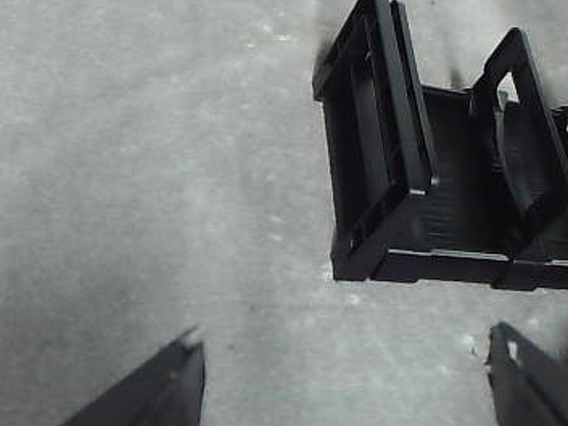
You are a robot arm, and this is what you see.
- How far ahead along the tool axis is the rack at x=378, y=156 from the TCP?
- 8.3 inches
- Lateral offset direction of the rack at x=378, y=156 relative to the TCP: left or right?
- right
